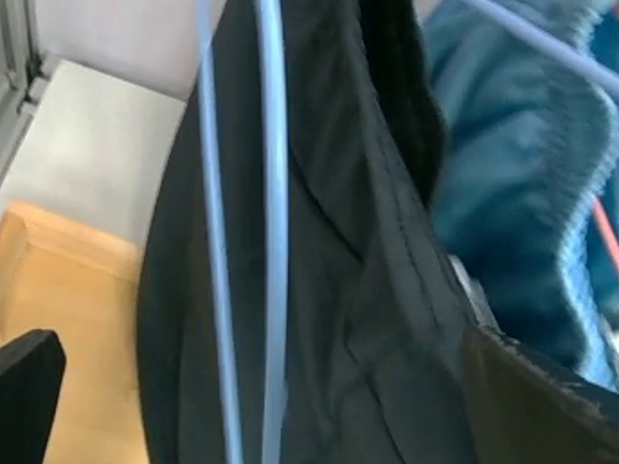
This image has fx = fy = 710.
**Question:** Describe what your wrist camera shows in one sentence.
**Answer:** Dark cloth hangs beside a fuzzy-edged blue fabric, with thin light-blue plastic-looking bars in front, a pale wooden surface to the left, and dark gripper fingers at the lower edges.

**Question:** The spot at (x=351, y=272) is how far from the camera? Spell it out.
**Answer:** Thirty centimetres

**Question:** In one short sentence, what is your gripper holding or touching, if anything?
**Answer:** I can't tell for sure, but nothing is clearly held between the dark fingers at the lower edges of the view, though the right one is close to the dark cloth.

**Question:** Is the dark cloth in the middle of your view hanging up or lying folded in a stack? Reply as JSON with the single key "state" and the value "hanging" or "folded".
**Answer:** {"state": "hanging"}

